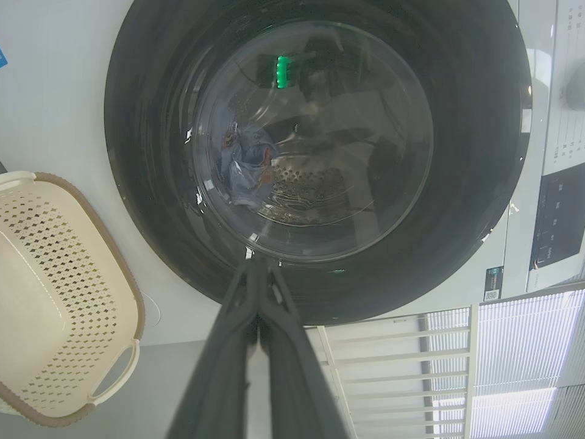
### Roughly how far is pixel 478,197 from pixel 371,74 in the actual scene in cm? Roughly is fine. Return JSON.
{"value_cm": 19}

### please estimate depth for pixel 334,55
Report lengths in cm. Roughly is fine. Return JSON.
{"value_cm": 35}

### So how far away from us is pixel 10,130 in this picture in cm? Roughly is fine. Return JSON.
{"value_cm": 39}

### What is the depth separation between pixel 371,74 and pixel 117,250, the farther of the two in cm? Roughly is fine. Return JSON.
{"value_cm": 10}

